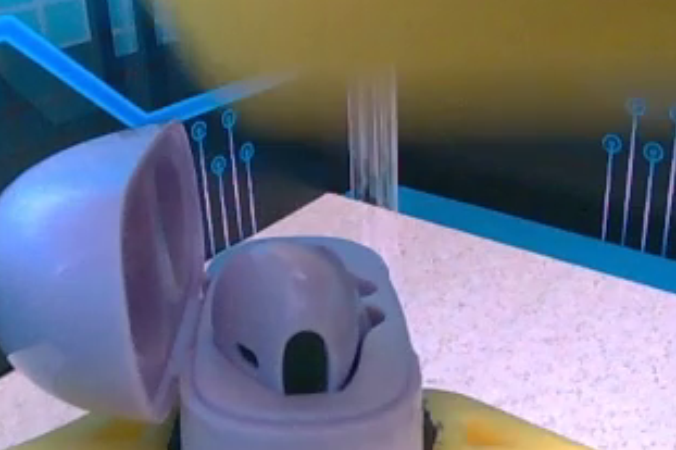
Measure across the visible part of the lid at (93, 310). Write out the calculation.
Real size: about 2.4 cm
Opposite edges: (84, 143), (100, 414)
Size in pixels = sqrt((100 - 84)^2 + (414 - 143)^2) = 271 px
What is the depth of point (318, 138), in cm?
88.0
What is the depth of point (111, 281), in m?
0.06
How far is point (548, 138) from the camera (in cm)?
80.0
